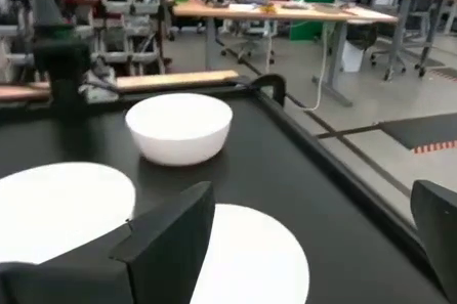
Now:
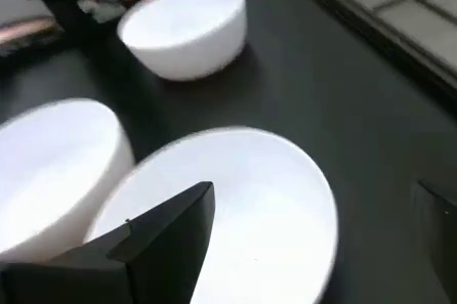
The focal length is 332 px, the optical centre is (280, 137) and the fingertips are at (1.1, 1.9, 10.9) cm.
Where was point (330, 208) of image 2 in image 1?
[301, 258]
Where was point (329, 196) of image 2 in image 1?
[300, 249]
